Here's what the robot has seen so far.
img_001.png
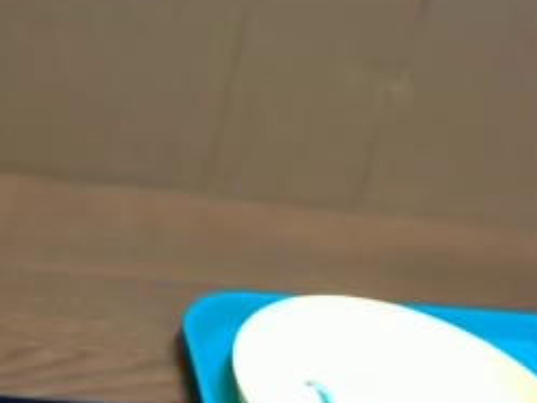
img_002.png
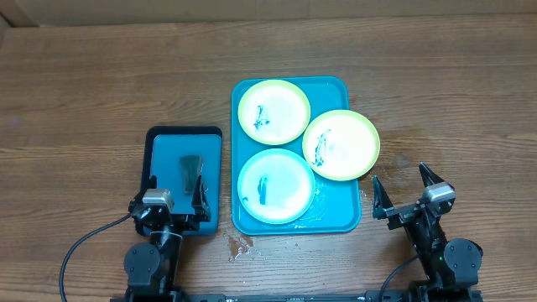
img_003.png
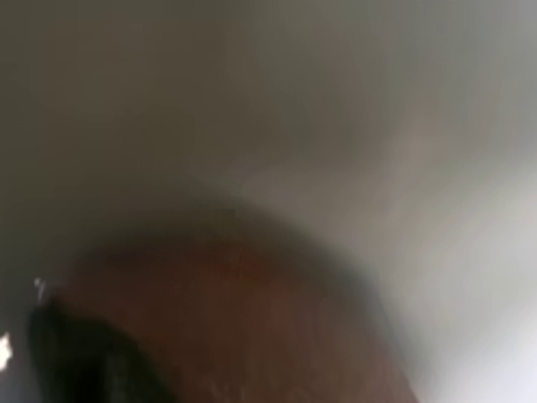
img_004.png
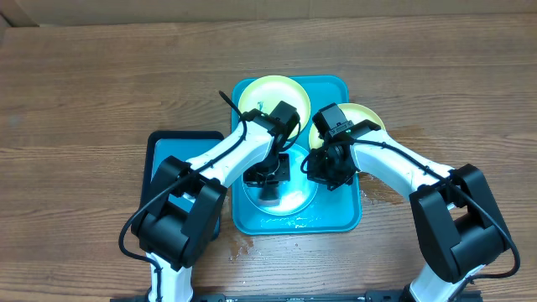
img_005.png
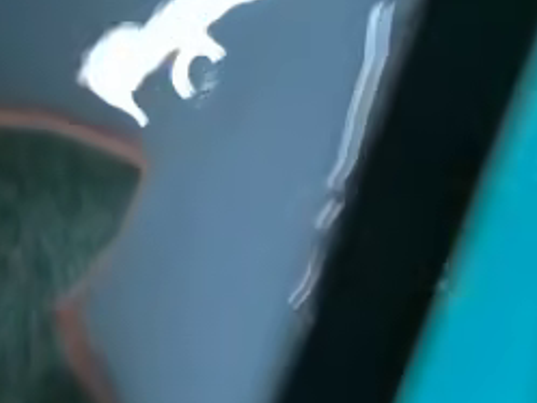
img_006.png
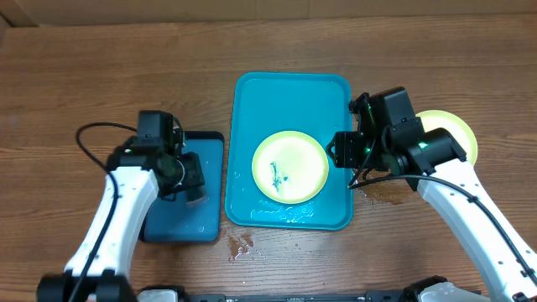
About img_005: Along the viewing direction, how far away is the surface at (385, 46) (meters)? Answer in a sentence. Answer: It's 0.167 m away.
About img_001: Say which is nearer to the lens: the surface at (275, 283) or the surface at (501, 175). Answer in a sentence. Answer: That would be the surface at (275, 283).
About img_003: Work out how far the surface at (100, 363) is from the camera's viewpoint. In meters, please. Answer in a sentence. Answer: I'd estimate 0.070 m.
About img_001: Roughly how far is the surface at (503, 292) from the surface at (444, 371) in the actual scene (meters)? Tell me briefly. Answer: About 0.171 m, straight-line.
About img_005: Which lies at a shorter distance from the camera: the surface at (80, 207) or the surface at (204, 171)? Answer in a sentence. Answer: The surface at (80, 207) is nearer the lens.
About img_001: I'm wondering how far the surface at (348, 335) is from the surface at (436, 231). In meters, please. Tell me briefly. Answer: ~0.261 m
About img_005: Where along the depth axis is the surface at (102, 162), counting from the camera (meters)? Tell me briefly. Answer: Maybe 0.134 m.
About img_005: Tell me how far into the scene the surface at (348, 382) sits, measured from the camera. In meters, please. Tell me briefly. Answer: Depth: 0.180 m.
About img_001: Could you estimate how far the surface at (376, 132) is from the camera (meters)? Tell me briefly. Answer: Close to 0.669 m.
